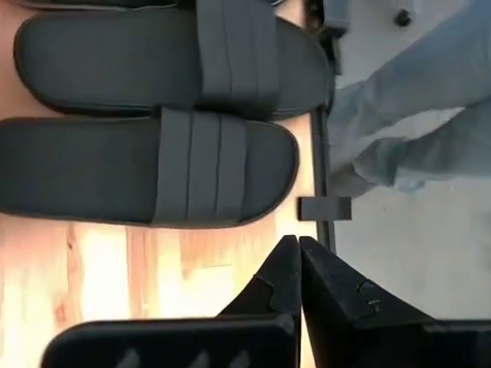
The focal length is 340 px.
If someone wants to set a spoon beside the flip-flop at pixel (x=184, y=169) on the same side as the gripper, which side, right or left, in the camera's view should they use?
right

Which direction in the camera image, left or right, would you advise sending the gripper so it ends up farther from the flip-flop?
right

